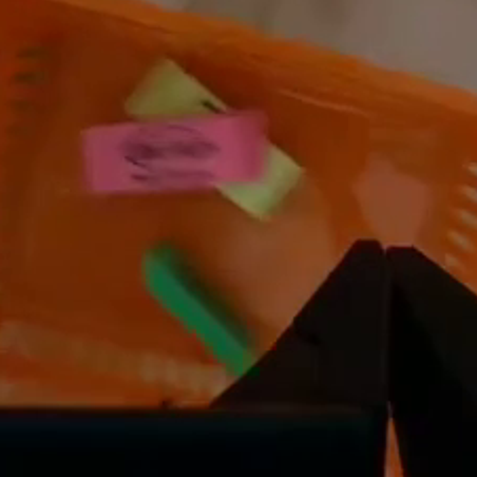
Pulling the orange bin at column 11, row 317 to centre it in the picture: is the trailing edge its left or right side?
Left
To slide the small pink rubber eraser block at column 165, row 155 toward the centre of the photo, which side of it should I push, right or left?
Left
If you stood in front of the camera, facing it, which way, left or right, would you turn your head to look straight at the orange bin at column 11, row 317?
Right
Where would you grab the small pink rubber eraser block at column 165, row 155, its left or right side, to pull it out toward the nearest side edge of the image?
Left
